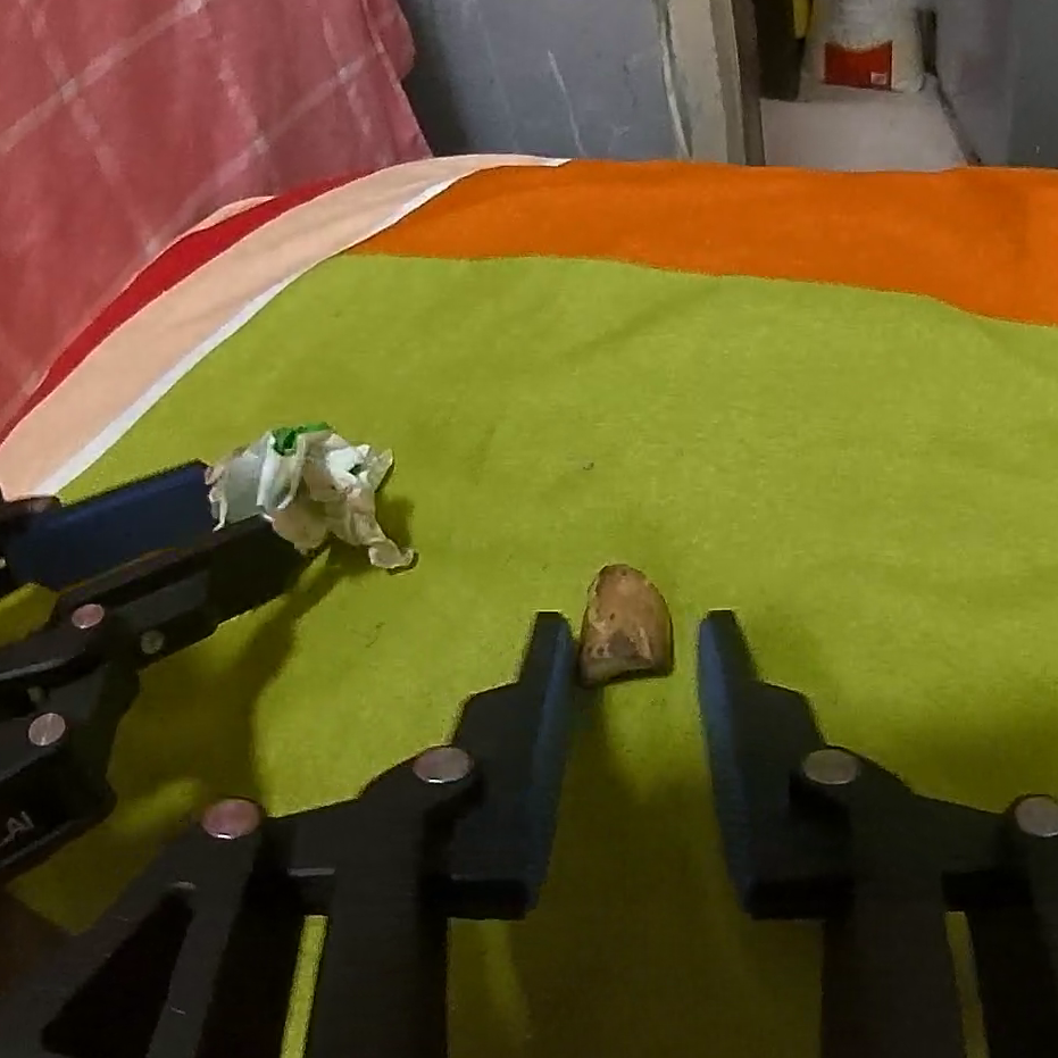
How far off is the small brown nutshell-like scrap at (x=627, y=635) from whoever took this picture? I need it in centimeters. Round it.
Somewhere near 12 cm.
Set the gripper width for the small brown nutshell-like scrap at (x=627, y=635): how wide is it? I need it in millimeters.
Probably around 15 mm.
